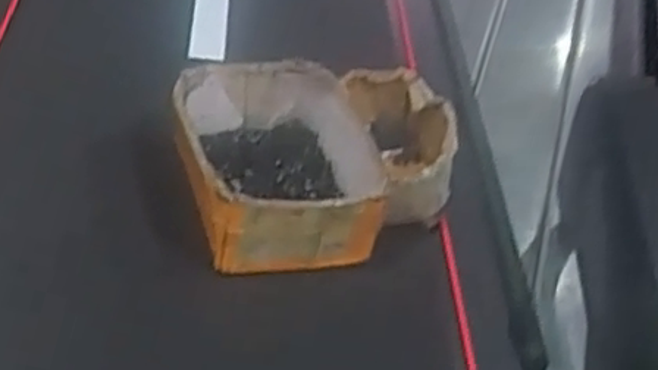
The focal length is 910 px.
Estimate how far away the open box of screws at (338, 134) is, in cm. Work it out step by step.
Edge pixels: (175, 141), (457, 141)
Real size: about 22.4 cm
Apparent size = 457 - 175 = 282 px
Distance from the camera = focal length * real size / apparent size = 910 * 22.4 / 282 = 72.3 cm
